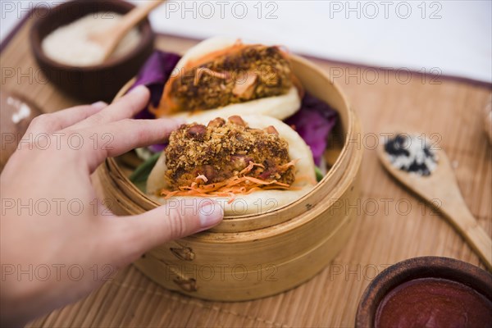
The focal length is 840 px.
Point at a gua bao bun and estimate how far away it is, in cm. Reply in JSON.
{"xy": [217, 147], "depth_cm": 51.2}
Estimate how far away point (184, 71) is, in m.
0.58
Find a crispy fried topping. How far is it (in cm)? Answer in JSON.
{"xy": [227, 155], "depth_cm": 51.4}
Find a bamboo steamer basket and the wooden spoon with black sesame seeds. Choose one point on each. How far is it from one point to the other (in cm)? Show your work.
Bamboo steamer basket: at (261, 235), depth ≈ 50.3 cm
Wooden spoon with black sesame seeds: at (443, 199), depth ≈ 60.3 cm
Offset across the image ≈ 13.3 cm
Depth offset = 60.3 - 50.3 = 10.0 cm
Total distance = sqrt(offset across the image^2 + depth offset^2) = sqrt(13.3^2 + 10.0^2) = 16.6 cm
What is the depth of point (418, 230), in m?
0.59
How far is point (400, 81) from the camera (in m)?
0.70
